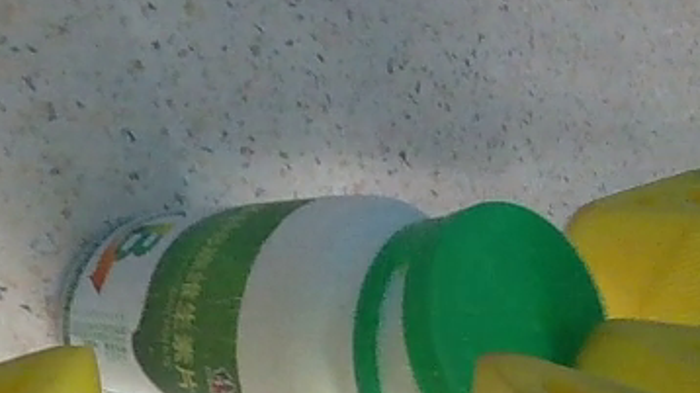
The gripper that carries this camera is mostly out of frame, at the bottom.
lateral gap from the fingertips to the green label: left by 1.8 cm
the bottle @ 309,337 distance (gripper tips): 2.4 cm
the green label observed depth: 13.9 cm
